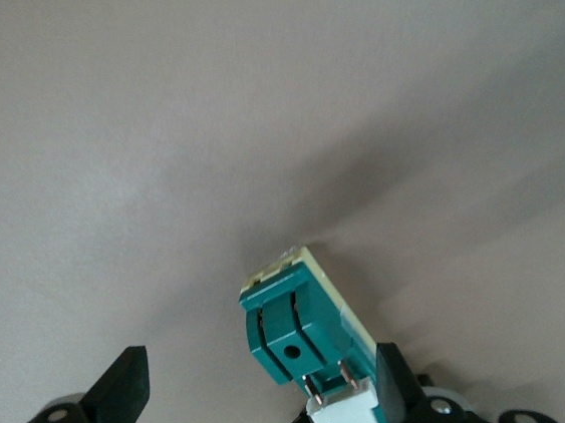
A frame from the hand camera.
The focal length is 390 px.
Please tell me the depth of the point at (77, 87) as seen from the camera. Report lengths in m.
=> ~0.209m
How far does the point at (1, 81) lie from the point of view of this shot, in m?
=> ~0.214m
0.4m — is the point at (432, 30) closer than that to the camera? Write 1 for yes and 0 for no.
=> 1
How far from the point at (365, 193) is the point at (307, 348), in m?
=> ~0.085m
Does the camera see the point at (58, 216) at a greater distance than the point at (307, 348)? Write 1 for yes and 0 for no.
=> 1
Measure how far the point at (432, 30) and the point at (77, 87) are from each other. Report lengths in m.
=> ~0.182m
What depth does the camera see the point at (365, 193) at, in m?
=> ~0.207m
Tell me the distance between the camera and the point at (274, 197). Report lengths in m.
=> ~0.216m
